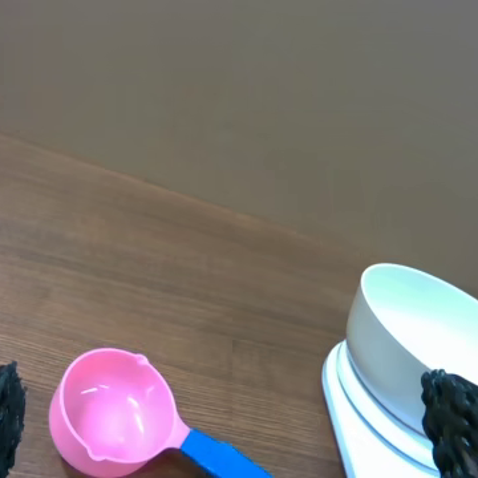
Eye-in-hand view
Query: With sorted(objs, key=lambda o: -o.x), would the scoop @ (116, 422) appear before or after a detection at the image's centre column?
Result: after
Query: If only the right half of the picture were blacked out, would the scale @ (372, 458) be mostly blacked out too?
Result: yes
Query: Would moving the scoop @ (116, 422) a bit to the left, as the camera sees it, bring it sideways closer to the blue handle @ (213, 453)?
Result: no
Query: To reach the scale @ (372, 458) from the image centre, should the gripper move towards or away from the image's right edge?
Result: towards
